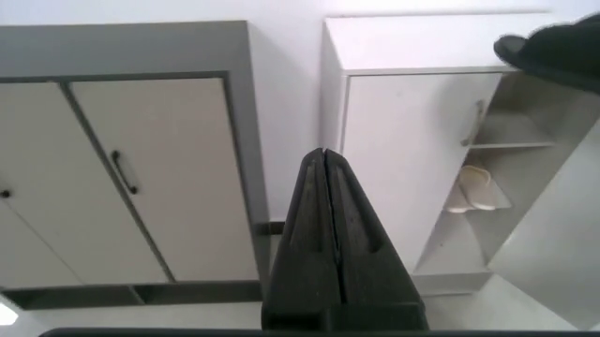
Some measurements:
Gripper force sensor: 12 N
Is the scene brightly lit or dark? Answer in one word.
Bright
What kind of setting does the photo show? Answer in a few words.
Indoor room with cabinets
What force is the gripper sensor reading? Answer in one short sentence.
The gripper force sensor reads 12 N.
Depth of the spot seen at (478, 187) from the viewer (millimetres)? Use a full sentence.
The estimated depth of the spot seen at (478, 187) from the camera is 807mm.
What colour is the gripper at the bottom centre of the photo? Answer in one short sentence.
The gripper is black.
